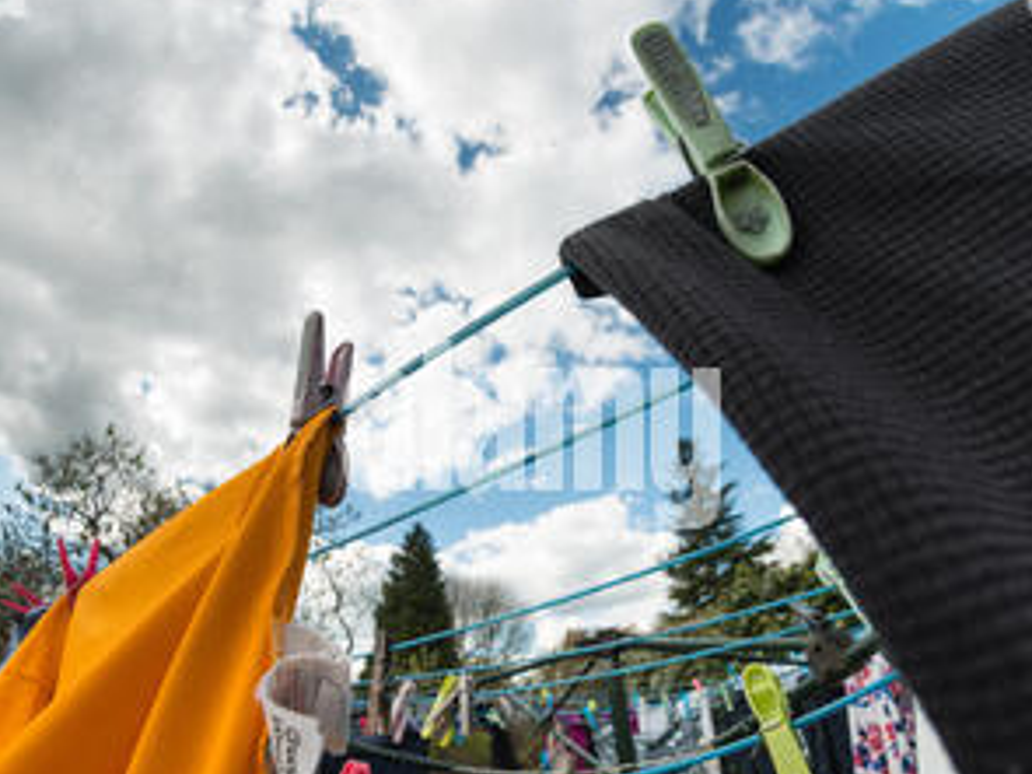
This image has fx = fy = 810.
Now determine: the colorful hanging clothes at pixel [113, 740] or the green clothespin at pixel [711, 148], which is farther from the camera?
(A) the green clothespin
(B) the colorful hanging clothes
B
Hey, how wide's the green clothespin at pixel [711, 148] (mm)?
15 mm
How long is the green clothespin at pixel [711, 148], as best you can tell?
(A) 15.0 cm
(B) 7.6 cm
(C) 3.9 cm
B
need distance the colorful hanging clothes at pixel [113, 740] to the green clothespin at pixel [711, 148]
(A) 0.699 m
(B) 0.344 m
B
